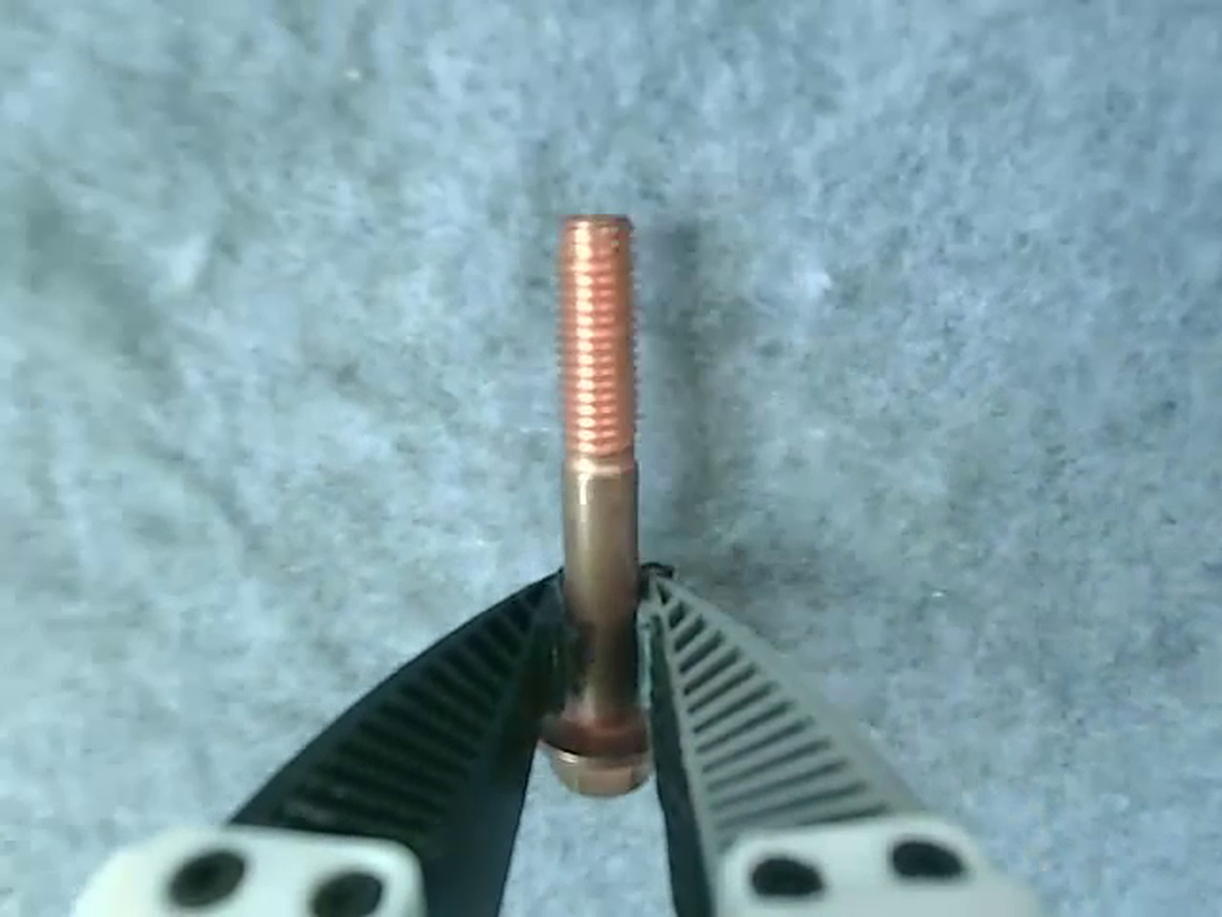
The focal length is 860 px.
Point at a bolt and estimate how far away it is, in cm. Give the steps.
Pixel: (594, 438)
Endpoints: (578, 216), (599, 795)
Apparent span = √((599 - 578)² + (795 - 216)²) = 579 px
Physical span ≈ 7.8 cm
Distance from the camera = focal length · physical span / apparent span = 860 · 7.8 / 579 = 11.6 cm
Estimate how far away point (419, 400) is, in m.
0.12
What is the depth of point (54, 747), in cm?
15.1
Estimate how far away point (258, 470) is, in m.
0.13
